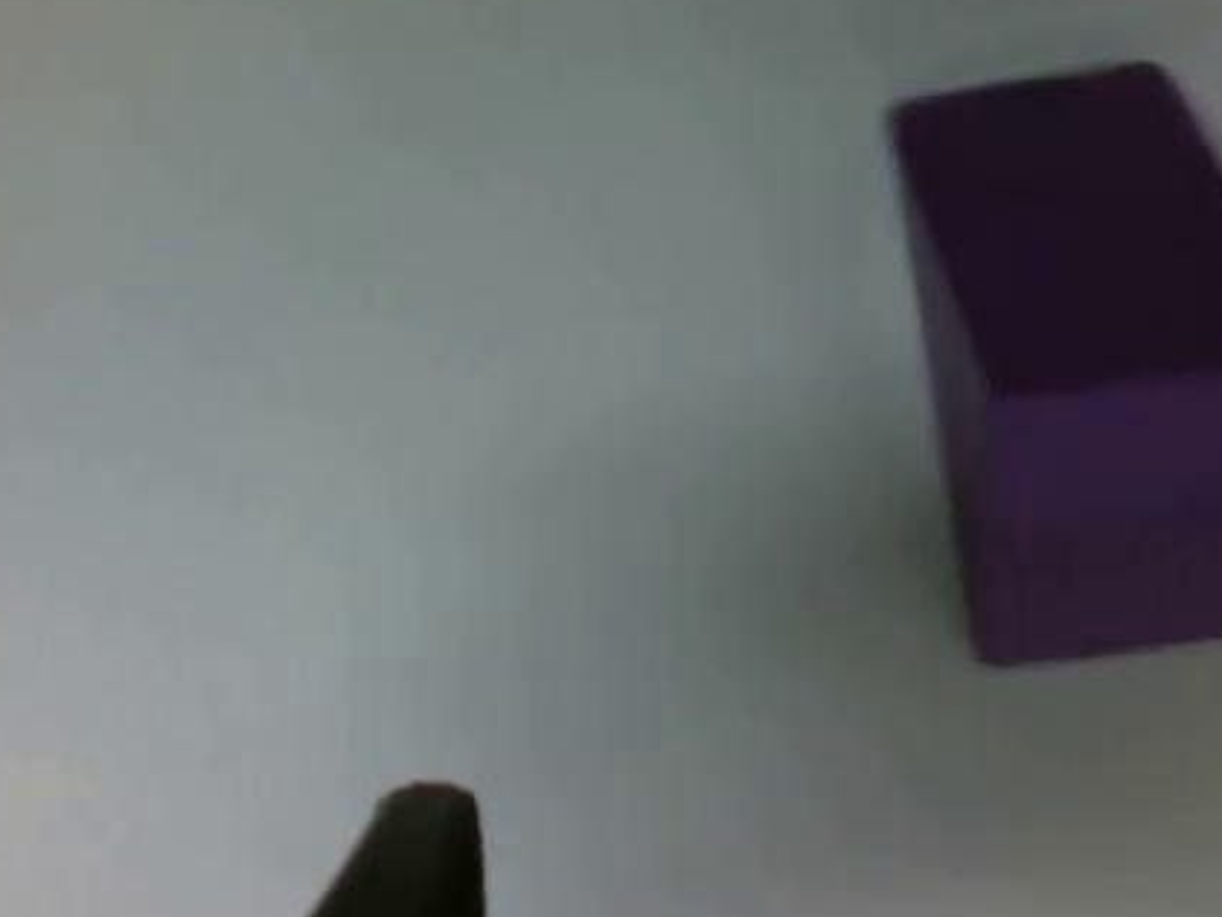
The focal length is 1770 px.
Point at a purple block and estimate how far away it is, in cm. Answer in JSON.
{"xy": [1112, 318], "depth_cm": 15.5}
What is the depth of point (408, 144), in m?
0.183
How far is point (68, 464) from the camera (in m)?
0.182
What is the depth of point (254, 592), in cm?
18.2
